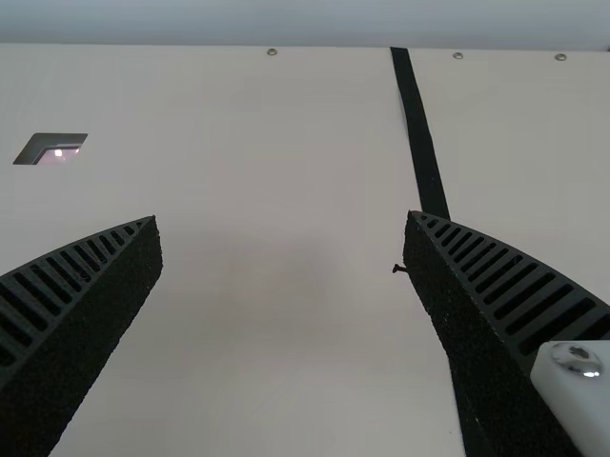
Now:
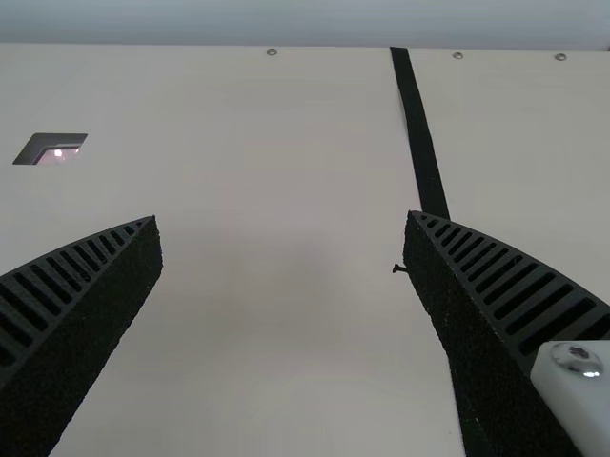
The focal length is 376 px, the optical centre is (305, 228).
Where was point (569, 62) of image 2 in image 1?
[569, 62]
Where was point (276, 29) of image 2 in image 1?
[276, 28]
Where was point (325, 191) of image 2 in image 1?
[325, 192]
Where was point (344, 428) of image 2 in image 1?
[345, 429]
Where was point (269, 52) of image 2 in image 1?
[269, 52]
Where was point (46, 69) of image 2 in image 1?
[46, 69]
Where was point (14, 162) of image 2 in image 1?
[15, 162]
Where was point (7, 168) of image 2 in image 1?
[7, 167]
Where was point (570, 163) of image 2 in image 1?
[570, 163]
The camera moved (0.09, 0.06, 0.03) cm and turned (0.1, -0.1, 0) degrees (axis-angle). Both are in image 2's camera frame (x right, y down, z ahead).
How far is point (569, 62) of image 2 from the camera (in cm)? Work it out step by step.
Match in image 1: (569, 62)
Lens distortion: small
Corrected for the turn = (569, 62) rotated by (-0.1, 0.1, 0) degrees = (570, 63)
Disparity in x = 570 − 569 = 1 px, too small to triangulate
Depth by eye ≈ 50.5 cm
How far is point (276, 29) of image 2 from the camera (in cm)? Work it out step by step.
Match in image 1: (276, 28)
Lens distortion: small
Corrected for the turn = (276, 28) rotated by (-0.1, 0.1, 0) degrees = (277, 29)
Disparity in x = 277 − 276 = 1 px, too small to triangulate
Depth by eye ≈ 55.5 cm
